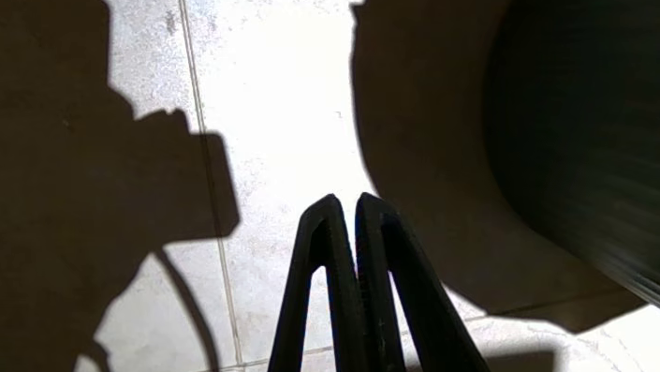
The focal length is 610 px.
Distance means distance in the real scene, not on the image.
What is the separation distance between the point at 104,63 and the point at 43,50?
3.0cm

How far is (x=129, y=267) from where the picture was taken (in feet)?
1.102

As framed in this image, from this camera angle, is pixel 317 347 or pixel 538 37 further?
pixel 317 347

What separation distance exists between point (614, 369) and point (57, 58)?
397mm

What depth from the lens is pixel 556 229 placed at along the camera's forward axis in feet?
1.093

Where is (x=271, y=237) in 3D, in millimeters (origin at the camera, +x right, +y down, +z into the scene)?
(-34, 30, 350)

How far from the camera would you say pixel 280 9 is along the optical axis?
13.15 inches

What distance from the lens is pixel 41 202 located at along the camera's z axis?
32.2 centimetres

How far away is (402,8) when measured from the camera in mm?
347

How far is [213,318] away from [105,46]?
16.0 centimetres

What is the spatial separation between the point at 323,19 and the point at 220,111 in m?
0.074

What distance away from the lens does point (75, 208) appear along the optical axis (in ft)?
1.068

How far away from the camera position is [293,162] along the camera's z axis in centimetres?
34.6

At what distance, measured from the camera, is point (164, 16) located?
1.060 feet

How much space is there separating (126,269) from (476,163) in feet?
0.693

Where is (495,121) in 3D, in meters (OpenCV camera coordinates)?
(0.091, -0.035, 0.349)

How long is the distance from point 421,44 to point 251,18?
95 mm

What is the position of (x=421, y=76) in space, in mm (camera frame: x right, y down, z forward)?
(51, -61, 354)

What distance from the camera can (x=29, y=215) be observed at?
0.321 meters
